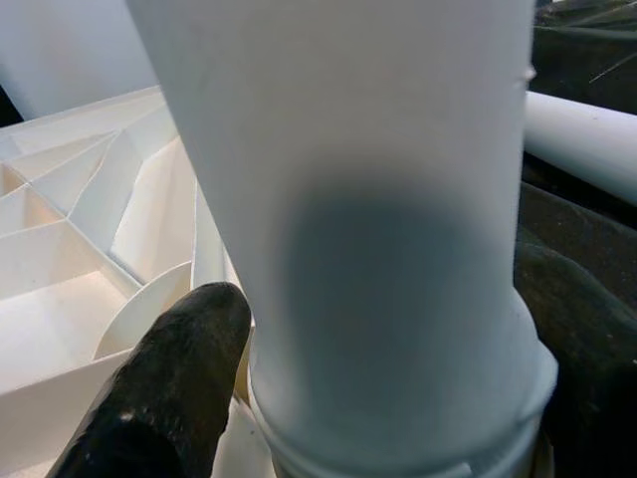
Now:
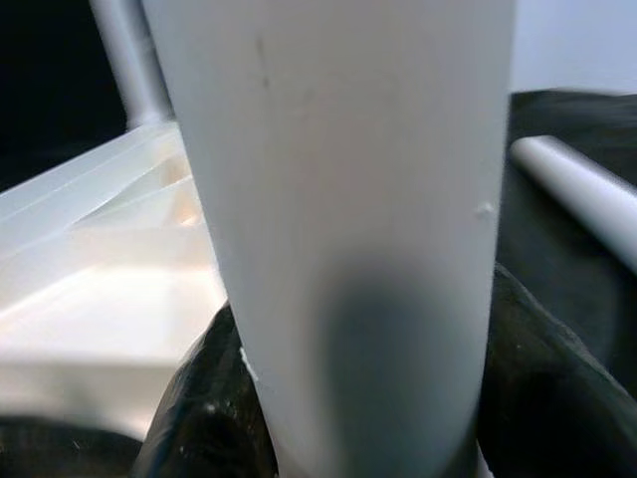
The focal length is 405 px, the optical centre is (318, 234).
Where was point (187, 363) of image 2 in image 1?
on the gripper
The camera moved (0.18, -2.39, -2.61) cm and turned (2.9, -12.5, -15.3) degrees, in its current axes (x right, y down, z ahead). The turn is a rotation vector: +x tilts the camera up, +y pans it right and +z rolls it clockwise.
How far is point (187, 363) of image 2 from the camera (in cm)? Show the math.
Match in image 1: it moves with the camera, so can't triangulate
Depth ≈ 6.3 cm
